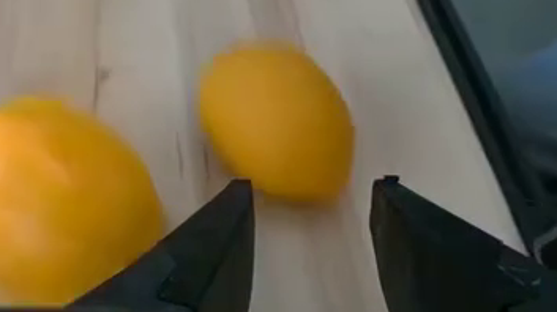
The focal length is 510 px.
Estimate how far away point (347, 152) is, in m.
0.217
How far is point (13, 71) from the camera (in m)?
0.274
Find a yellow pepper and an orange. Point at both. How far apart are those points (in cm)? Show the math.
Yellow pepper: pixel (37, 199), depth ≈ 16.3 cm
Orange: pixel (275, 117), depth ≈ 20.7 cm
Gap across the image ≈ 8.1 cm
Depth gap = 20.7 - 16.3 = 4.4 cm
Straight-line distance = √(gap across the image² + depth gap²) = √(8.1² + 4.4²) = 9.2 cm
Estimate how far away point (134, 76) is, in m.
0.272
